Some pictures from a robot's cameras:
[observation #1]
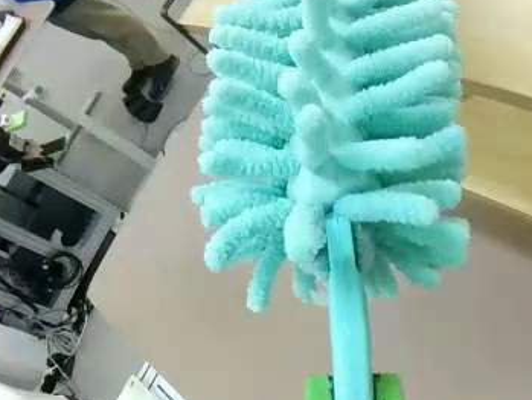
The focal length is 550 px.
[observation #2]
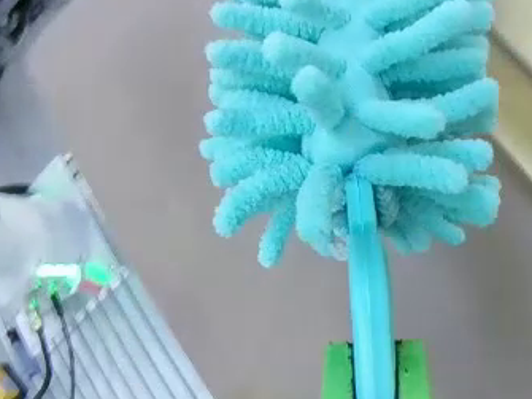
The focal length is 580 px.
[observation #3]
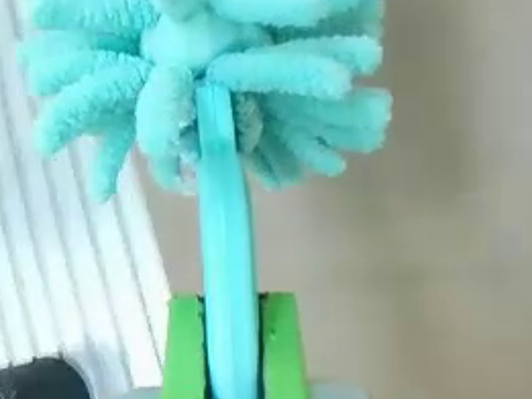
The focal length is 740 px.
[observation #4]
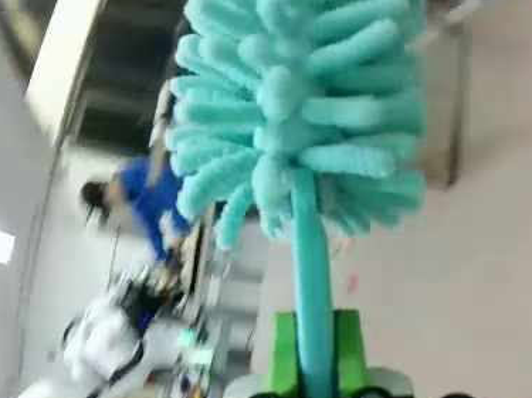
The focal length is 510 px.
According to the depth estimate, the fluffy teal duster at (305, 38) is 4.8 inches from the camera.
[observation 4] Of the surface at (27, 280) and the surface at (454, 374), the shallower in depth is the surface at (454, 374).
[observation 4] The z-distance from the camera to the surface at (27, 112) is 182.2 inches.
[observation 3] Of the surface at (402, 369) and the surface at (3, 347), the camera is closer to the surface at (402, 369).
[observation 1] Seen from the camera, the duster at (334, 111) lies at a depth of 5.0 inches.
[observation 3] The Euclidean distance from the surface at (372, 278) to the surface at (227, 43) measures 9.7 inches.
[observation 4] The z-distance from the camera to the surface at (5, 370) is 201.4 inches.
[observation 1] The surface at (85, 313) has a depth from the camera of 94.6 inches.
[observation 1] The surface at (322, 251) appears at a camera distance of 5.1 inches.
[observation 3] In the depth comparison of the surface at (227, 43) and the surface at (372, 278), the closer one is the surface at (227, 43).
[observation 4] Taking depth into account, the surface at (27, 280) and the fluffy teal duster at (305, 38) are 252.8 inches apart.
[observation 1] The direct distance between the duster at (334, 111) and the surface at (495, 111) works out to 15.1 inches.
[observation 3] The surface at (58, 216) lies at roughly 23.4 inches from the camera.
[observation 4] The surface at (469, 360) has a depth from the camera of 18.6 inches.
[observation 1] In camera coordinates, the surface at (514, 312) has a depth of 20.7 inches.
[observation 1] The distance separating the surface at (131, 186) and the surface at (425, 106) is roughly 97.6 inches.
